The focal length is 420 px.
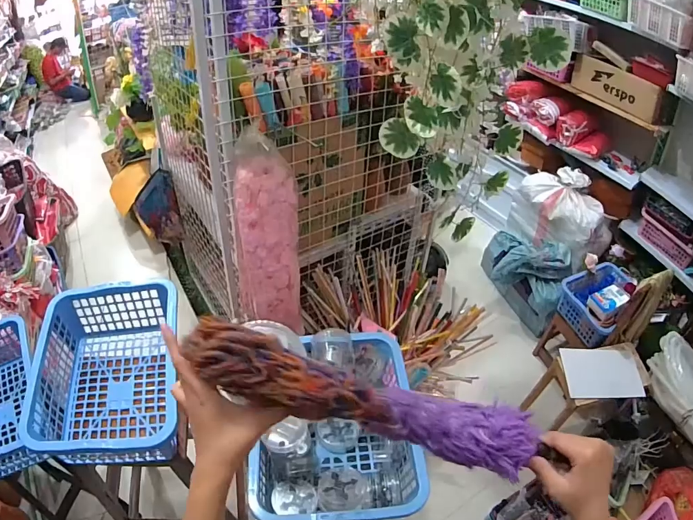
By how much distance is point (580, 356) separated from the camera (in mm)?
1313

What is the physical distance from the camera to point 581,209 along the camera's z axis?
1831 mm

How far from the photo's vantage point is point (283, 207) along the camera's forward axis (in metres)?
0.96

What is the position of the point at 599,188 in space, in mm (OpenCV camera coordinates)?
(1366, -368, 1941)

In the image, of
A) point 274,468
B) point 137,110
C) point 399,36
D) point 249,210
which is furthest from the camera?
point 137,110

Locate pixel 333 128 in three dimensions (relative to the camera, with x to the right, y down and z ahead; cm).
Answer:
(-2.9, -34.3, 106.9)

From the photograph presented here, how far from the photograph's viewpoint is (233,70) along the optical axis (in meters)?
0.86

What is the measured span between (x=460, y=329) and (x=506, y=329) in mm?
829

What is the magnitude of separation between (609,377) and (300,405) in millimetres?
1395

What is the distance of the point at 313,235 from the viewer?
1242 mm

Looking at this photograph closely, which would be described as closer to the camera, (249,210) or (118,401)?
(118,401)

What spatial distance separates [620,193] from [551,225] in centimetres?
46.3

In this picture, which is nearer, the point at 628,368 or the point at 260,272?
the point at 260,272

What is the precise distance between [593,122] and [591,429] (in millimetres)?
1660

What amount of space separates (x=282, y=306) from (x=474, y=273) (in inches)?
56.52

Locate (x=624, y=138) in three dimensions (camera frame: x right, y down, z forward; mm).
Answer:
(1639, -680, 1986)

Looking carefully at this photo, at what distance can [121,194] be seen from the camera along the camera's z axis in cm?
222.1

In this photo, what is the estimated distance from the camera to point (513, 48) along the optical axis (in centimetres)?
62.9

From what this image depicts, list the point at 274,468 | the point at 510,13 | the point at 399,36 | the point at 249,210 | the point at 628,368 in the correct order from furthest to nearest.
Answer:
the point at 628,368, the point at 249,210, the point at 274,468, the point at 399,36, the point at 510,13

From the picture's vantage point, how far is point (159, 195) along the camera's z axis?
168.0 cm

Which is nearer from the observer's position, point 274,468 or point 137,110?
point 274,468

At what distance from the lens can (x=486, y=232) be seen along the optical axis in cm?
239.6

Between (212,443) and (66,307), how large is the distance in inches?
27.35
